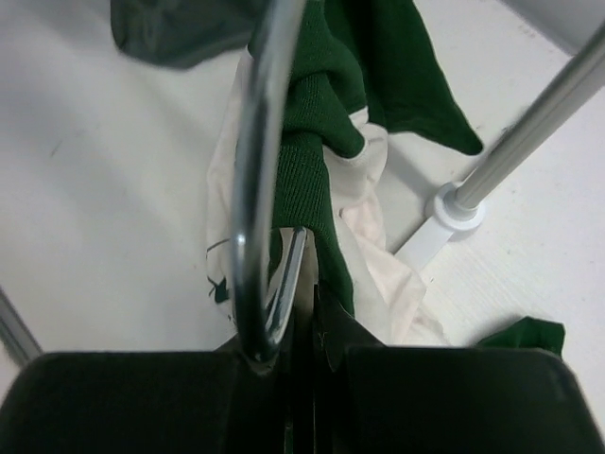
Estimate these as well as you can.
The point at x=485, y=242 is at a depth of forty centimetres.
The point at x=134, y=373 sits three centimetres from the camera.
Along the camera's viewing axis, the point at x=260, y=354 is eight centimetres out.
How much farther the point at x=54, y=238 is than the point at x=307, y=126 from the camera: twenty-six centimetres.
